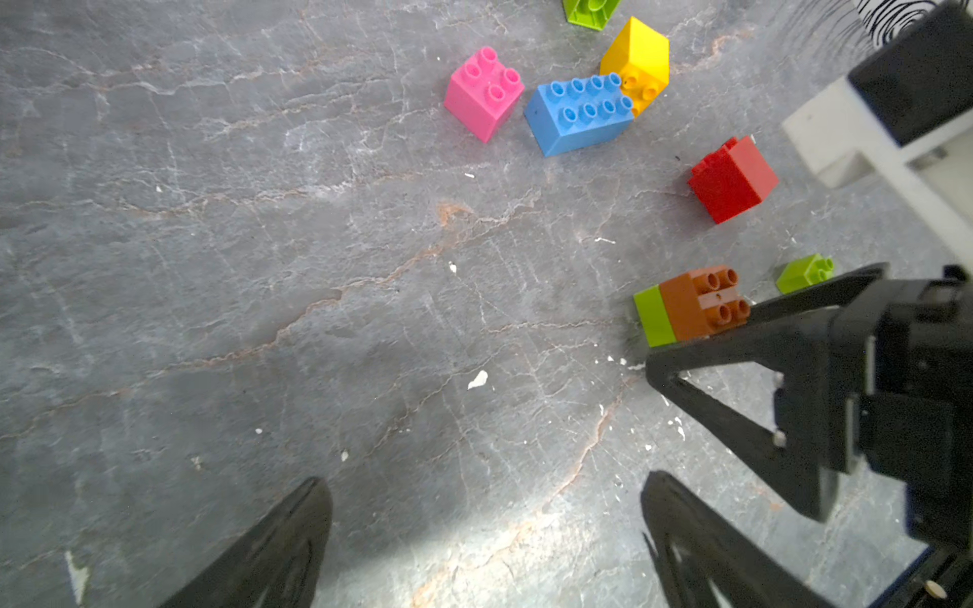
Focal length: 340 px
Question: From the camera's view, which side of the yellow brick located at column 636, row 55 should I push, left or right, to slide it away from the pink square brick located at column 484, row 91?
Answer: left

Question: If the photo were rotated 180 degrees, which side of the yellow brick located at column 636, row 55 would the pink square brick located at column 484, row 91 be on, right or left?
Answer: right

